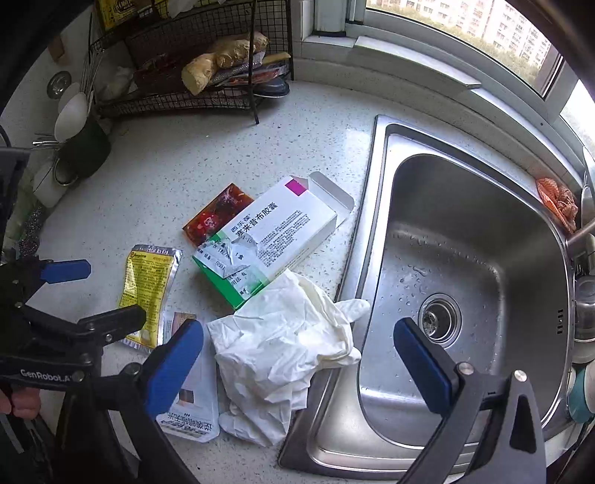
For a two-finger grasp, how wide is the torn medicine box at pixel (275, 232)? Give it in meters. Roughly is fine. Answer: 0.06 m or so.
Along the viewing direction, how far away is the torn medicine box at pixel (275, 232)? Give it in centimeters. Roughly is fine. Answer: Maybe 17 cm.
